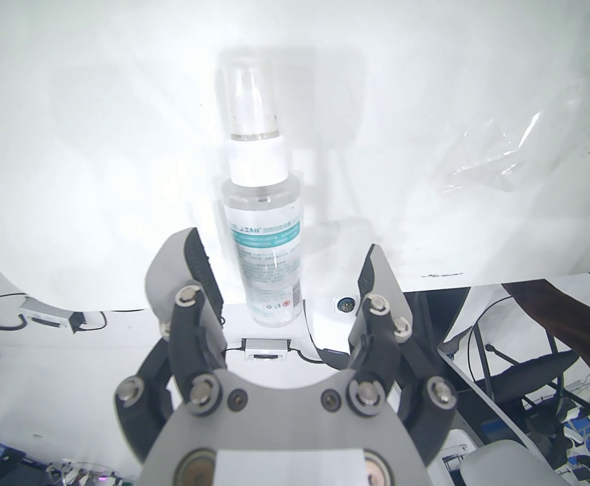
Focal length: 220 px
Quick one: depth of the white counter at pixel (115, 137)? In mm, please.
108 millimeters
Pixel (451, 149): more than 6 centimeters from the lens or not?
yep
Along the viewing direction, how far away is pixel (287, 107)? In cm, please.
10.7 centimeters
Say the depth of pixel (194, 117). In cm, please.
10.6 centimeters
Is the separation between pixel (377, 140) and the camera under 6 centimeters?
nope
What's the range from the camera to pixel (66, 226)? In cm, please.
13.3 centimeters
